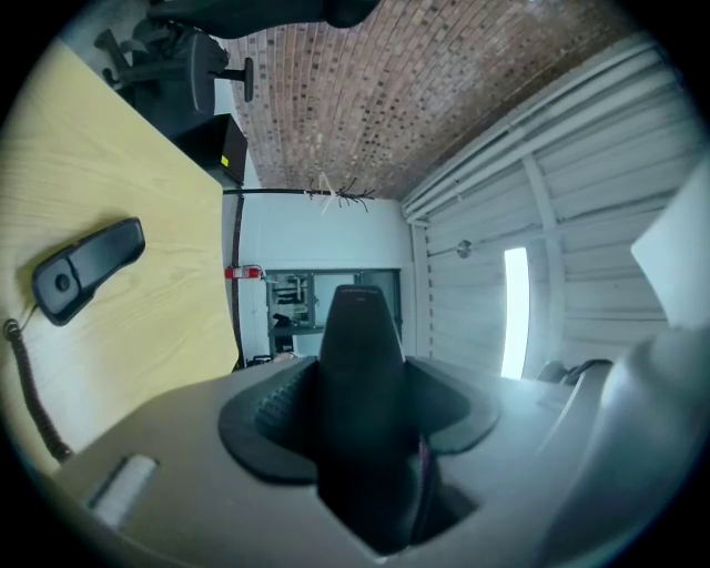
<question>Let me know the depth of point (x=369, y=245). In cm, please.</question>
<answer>Roughly 246.8cm.</answer>
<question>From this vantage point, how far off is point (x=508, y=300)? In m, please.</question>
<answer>Depth: 1.069m.</answer>
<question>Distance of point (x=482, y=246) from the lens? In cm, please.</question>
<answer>Looks like 162.4cm.</answer>
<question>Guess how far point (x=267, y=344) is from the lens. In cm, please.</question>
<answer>Its depth is about 203.7cm.</answer>
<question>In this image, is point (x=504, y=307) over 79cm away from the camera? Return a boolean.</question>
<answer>true</answer>
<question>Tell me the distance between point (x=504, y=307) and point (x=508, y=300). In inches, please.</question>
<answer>Just about 17.0in.</answer>
